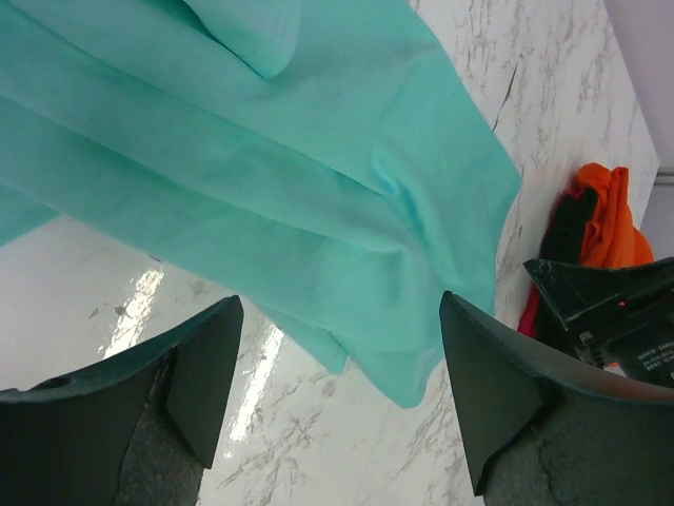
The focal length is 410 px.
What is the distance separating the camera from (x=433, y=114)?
0.320m

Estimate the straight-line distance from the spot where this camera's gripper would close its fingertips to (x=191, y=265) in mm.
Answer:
115

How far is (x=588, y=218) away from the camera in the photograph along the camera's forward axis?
484mm

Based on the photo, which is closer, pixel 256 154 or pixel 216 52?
pixel 216 52

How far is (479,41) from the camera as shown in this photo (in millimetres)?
362

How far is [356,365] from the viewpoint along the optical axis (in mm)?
327

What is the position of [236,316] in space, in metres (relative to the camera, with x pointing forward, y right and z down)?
(0.142, -0.037, 0.021)

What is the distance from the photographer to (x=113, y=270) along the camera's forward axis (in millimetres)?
205

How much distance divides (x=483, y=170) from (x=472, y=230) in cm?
5.8

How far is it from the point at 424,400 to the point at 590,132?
418mm

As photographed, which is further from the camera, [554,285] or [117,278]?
[554,285]

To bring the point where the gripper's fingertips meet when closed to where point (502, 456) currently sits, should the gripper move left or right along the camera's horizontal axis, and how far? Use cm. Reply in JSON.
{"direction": "right", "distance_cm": 3.7}

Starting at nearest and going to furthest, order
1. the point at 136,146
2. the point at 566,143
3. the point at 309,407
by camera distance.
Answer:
the point at 136,146 < the point at 309,407 < the point at 566,143

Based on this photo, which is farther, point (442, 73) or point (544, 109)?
point (544, 109)

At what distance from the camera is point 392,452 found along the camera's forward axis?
37.5 centimetres

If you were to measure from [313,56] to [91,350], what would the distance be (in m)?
0.200

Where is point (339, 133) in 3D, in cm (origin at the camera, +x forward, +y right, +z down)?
(25.0, -0.2, -7.3)

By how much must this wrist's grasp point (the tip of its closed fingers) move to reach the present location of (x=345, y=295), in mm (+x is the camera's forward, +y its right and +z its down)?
(130, 4, 9)

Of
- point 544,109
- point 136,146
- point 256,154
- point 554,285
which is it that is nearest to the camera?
point 136,146

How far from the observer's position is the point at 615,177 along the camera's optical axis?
19.68 inches

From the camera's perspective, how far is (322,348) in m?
0.296

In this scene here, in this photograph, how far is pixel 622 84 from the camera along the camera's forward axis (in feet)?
1.930

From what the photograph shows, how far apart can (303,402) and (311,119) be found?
0.638ft

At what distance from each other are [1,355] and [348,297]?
18.5 cm

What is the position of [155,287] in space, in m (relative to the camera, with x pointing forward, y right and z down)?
(0.219, -0.100, 0.017)

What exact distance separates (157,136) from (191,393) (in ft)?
0.469

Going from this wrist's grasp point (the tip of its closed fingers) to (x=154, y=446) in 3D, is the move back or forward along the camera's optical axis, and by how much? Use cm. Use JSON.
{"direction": "back", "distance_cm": 6.8}
